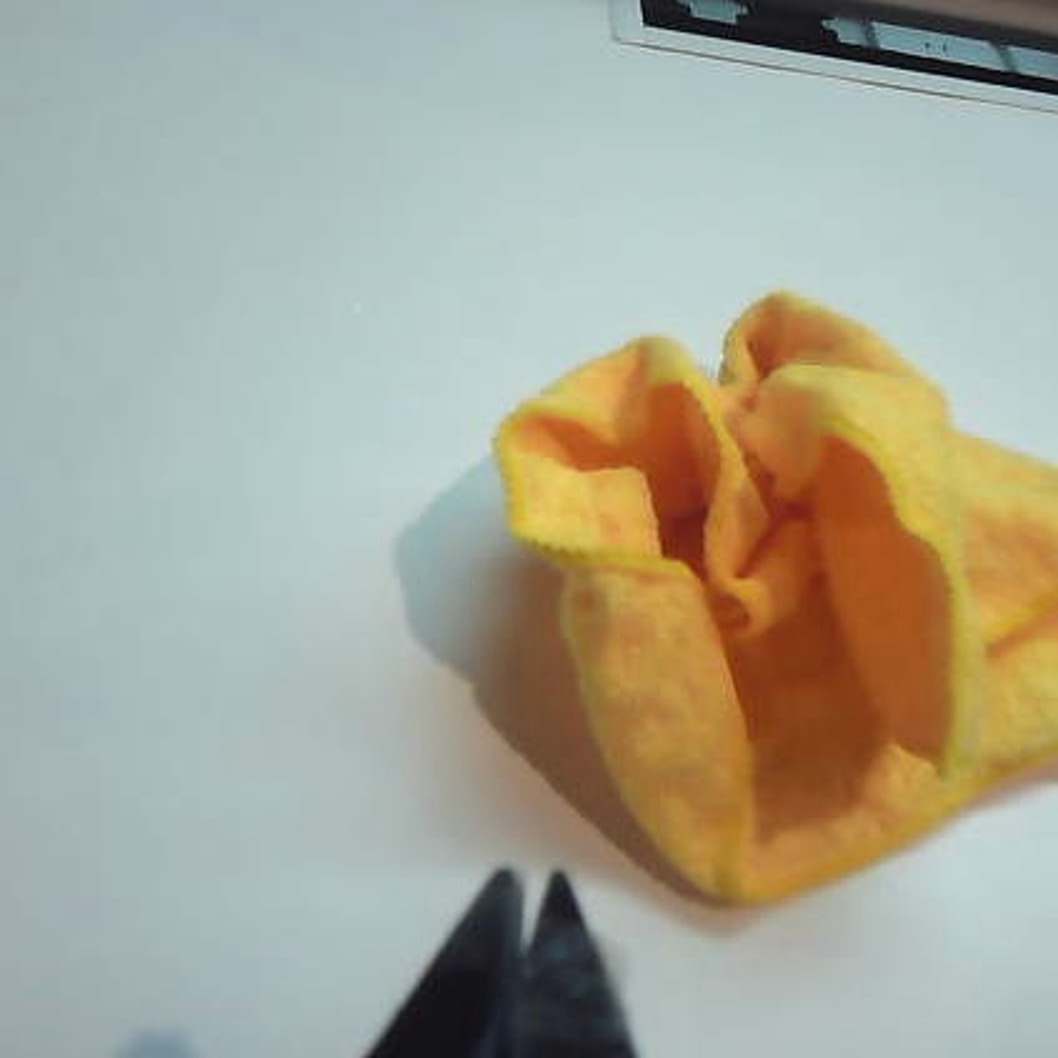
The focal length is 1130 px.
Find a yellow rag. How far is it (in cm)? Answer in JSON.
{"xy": [846, 609], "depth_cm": 28.1}
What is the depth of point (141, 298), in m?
0.341
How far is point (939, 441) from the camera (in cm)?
25.6
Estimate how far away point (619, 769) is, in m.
0.253
